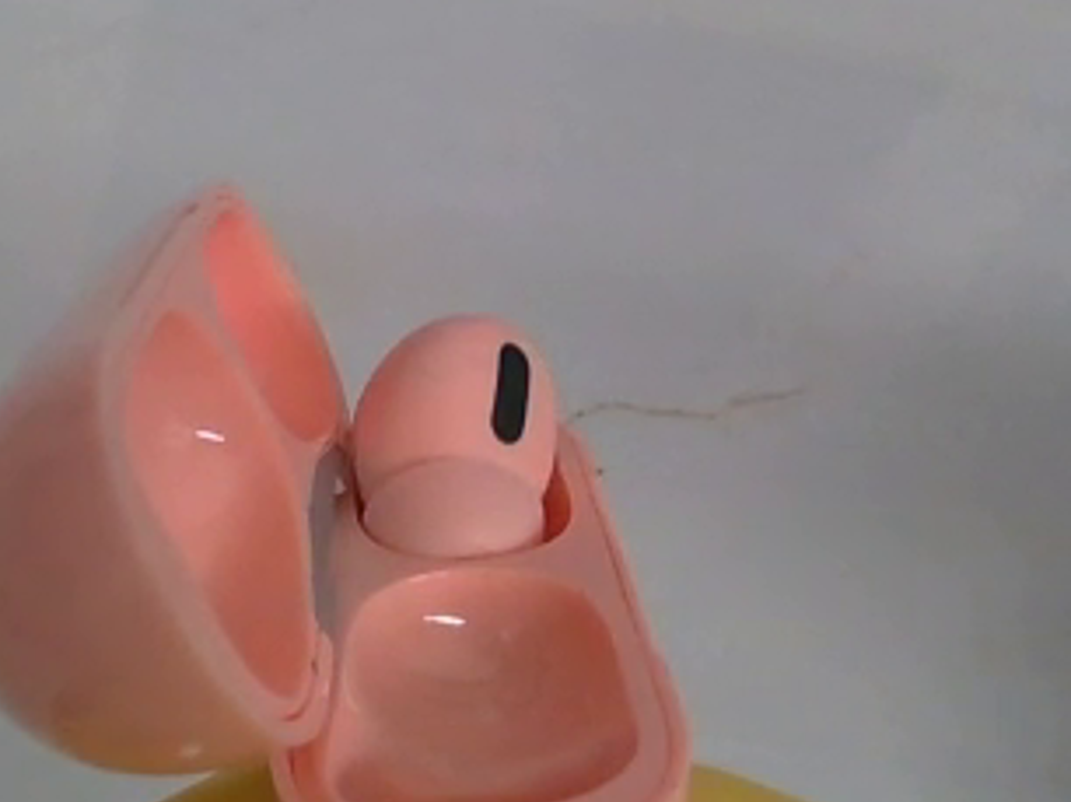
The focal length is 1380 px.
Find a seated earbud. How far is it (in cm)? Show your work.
Location: (456, 411)
Endpoints: (351, 436), (554, 436)
Span in the image = 554 - 351 = 203 px
Actual span: about 1.3 cm
Distance from the camera = focal length * actual span / span in the image = 1380 * 1.3 / 203 = 8.8 cm
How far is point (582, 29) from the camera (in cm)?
42.3
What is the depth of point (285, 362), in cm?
9.3
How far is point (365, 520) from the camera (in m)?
0.088
